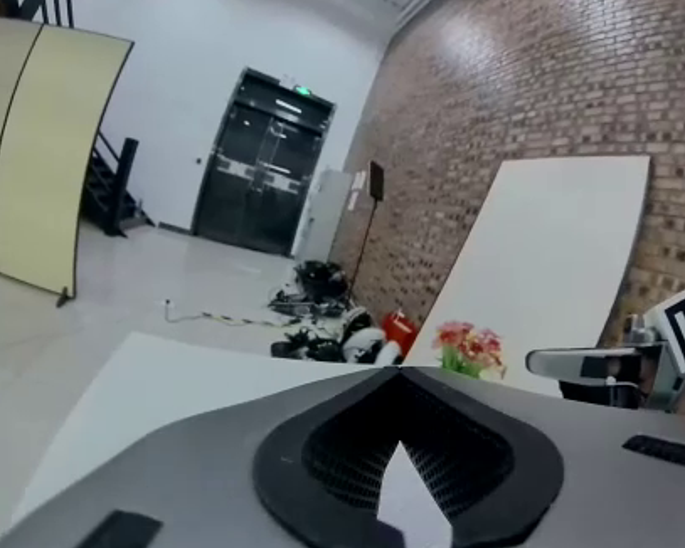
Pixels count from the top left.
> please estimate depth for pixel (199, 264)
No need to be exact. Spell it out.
three hundred thirty-two centimetres
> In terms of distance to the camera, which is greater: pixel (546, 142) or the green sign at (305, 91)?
the green sign at (305, 91)
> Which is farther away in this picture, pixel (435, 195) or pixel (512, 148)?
pixel (435, 195)
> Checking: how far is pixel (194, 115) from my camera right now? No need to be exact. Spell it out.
three hundred eighty-nine centimetres
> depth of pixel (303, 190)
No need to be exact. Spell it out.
five hundred six centimetres
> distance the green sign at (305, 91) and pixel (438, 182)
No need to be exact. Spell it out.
three hundred ninety-six centimetres
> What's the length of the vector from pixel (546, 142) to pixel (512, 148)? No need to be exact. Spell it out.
twenty-six centimetres
